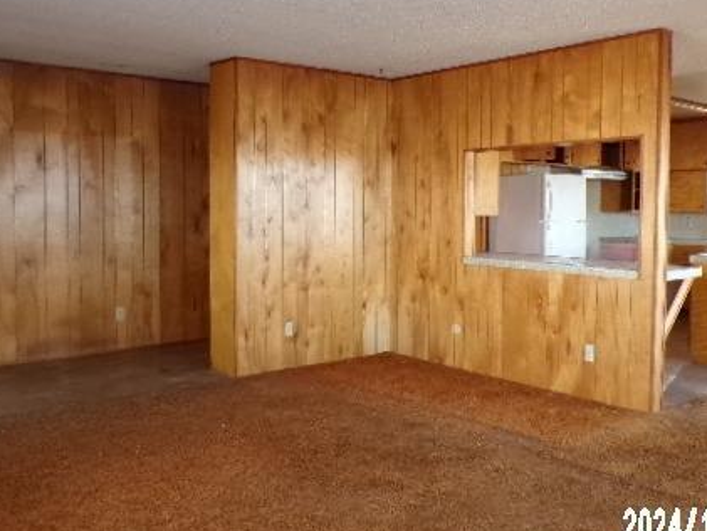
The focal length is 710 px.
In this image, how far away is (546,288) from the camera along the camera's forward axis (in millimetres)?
5076

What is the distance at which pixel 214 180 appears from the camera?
567cm

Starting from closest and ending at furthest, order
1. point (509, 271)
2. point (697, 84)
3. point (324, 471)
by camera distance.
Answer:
point (324, 471) < point (509, 271) < point (697, 84)

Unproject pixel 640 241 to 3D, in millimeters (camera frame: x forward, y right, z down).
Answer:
(4438, 1825, -155)

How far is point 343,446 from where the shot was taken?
396cm

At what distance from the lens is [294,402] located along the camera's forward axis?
4.81m

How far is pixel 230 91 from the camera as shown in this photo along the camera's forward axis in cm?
541

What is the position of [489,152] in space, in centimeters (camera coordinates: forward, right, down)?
(575, 112, -93)

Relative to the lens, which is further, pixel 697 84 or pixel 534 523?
pixel 697 84

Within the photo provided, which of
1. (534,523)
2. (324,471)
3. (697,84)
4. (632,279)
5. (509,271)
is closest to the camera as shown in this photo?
(534,523)

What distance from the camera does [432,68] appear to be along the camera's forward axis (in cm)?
572

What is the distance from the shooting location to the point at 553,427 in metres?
4.22

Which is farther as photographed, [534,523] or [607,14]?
[607,14]

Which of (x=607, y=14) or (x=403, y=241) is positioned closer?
(x=607, y=14)

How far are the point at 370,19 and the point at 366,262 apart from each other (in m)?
2.48

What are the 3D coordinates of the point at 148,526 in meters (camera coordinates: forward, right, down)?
(3.03, -0.83, 1.07)

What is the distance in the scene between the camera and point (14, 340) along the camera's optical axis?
6075 mm

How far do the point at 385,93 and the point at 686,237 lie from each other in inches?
185

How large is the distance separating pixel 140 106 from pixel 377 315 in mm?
2873

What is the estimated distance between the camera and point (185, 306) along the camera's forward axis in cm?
696

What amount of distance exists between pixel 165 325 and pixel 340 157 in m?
2.39

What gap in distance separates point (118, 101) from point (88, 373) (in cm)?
242

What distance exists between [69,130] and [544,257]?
4.11 m
